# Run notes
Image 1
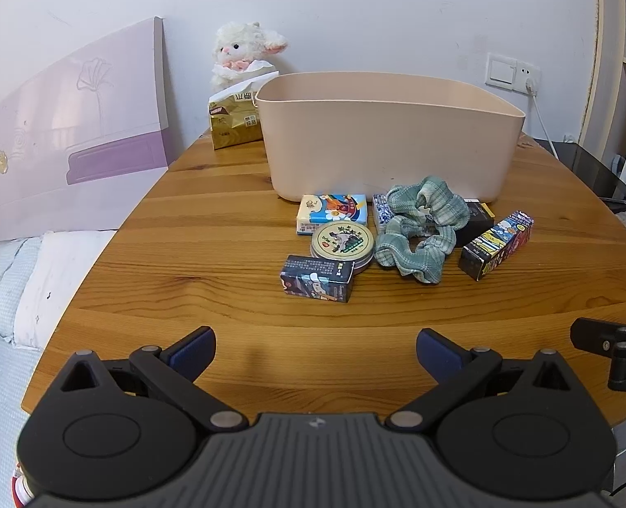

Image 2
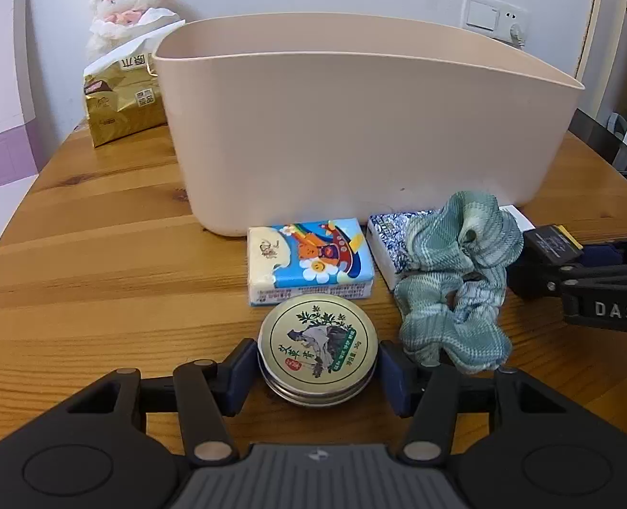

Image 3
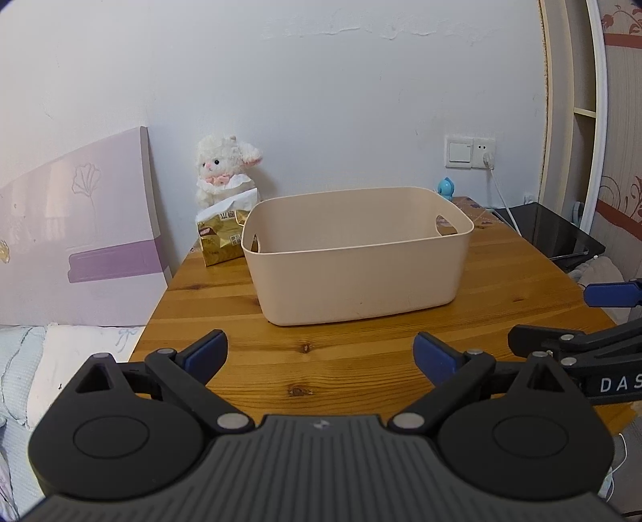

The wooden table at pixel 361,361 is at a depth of 32.7 cm.
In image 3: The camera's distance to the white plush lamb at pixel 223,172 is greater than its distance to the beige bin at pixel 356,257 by 28.7 cm.
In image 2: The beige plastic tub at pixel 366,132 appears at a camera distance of 16.9 cm.
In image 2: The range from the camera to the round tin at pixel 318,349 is 14.0 cm.
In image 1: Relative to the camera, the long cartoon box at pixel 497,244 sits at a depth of 23.5 cm.
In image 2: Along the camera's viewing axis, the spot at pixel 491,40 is 27.8 cm out.
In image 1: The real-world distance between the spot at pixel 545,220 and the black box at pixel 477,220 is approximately 14.8 cm.
